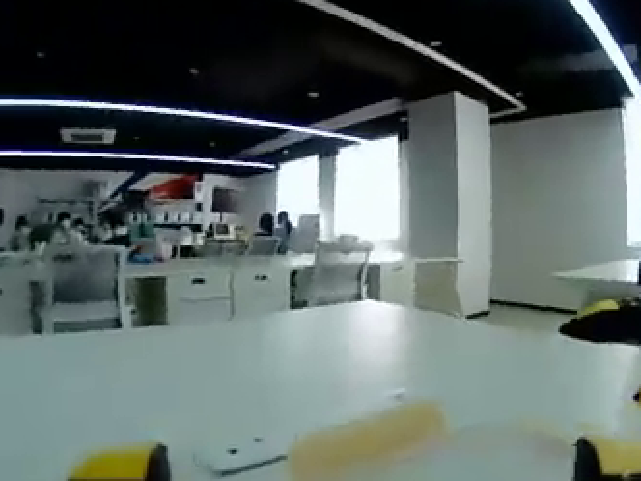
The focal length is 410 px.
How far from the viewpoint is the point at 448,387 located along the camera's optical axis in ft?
1.679

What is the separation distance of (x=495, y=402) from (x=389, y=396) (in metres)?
0.136

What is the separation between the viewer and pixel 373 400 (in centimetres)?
47.6

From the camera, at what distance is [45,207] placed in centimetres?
633.1

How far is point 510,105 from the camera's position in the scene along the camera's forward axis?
4.906 m

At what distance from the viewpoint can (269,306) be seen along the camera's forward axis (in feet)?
8.426

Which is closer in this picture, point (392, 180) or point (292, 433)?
point (292, 433)

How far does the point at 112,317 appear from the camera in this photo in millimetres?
1889

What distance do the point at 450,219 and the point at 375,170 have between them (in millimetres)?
2239

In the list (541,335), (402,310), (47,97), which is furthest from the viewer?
(47,97)

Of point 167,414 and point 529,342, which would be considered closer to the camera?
point 167,414

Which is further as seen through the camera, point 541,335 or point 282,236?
point 282,236

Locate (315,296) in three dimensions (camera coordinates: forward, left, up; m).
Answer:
(2.775, 0.035, -0.381)

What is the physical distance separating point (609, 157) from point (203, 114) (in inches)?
216.28

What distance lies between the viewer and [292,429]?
39.8 cm

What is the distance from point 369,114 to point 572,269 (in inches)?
144.51

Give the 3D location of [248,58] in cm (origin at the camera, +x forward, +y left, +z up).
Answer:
(403.9, 81.5, 194.4)

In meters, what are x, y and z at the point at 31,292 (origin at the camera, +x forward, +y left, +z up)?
(1.712, 1.510, -0.243)

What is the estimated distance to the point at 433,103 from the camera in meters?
4.714

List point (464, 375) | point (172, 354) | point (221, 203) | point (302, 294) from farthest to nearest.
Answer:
1. point (221, 203)
2. point (302, 294)
3. point (172, 354)
4. point (464, 375)

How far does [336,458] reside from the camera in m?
0.202

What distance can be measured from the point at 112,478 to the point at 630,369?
696 mm

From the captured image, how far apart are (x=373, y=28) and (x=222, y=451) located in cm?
360.4
